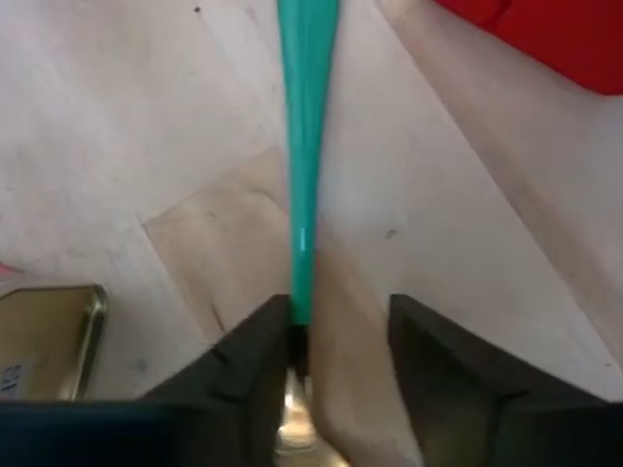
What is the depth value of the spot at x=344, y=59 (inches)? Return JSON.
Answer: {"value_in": 5}
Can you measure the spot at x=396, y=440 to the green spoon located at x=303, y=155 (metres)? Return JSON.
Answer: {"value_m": 0.08}
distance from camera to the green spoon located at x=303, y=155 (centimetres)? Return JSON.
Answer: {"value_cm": 11}
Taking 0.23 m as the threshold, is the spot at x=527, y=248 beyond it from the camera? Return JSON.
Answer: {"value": false}
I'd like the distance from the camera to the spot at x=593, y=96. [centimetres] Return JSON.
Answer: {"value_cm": 11}
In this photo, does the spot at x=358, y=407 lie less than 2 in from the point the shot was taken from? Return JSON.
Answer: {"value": false}
